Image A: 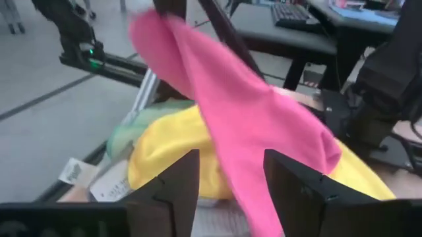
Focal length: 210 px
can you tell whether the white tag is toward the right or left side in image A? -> left
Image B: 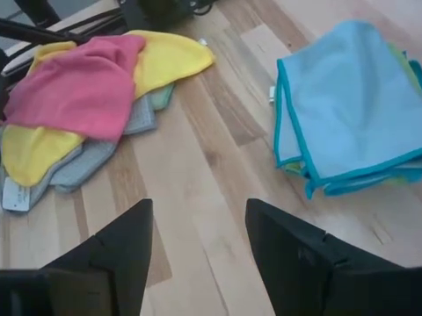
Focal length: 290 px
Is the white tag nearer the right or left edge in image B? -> left
